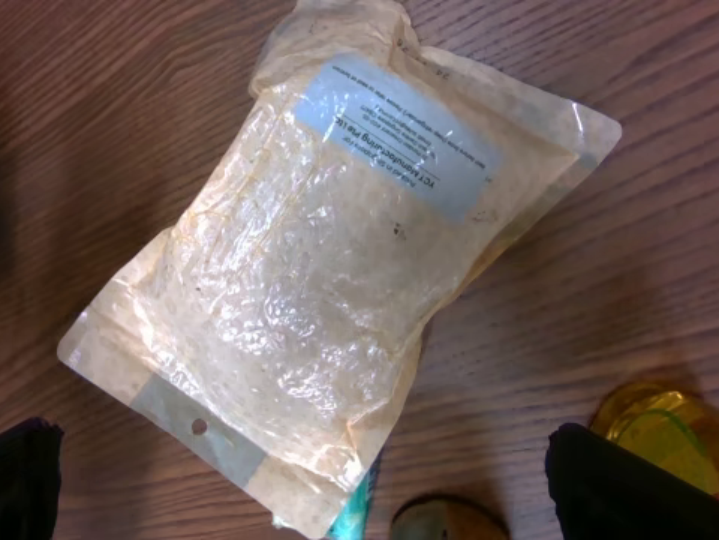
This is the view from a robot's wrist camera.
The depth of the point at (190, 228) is 0.192 m.
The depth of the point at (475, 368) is 0.243 m.
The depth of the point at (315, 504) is 0.233 m.
